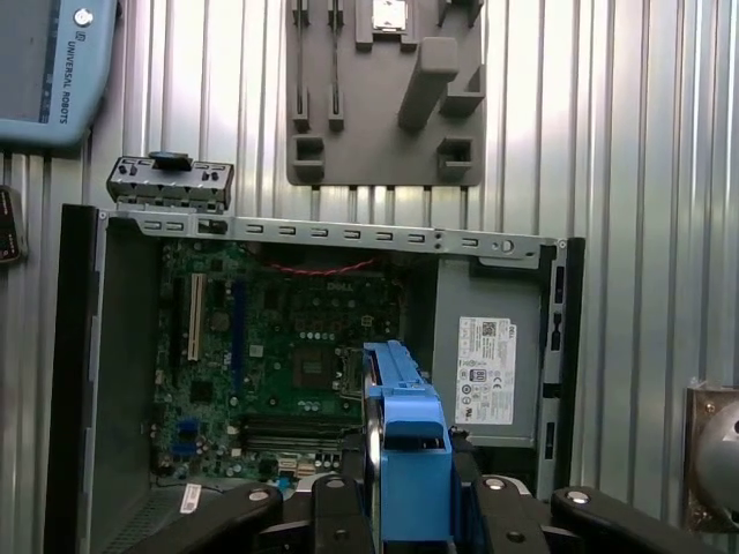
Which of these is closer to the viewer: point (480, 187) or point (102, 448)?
Point (102, 448)

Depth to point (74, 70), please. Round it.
17 inches

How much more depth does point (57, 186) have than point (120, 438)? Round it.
4 inches

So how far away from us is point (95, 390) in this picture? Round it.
12 inches

